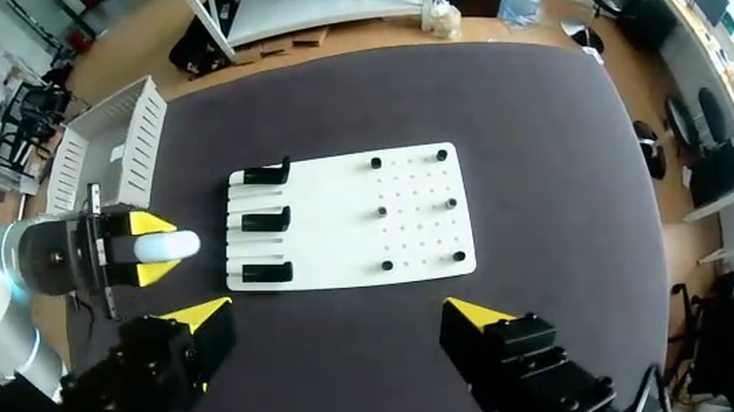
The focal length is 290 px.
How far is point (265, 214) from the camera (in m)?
0.330
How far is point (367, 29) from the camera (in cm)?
137.7
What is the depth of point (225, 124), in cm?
41.4
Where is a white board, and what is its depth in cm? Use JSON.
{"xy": [337, 243], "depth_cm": 32.6}
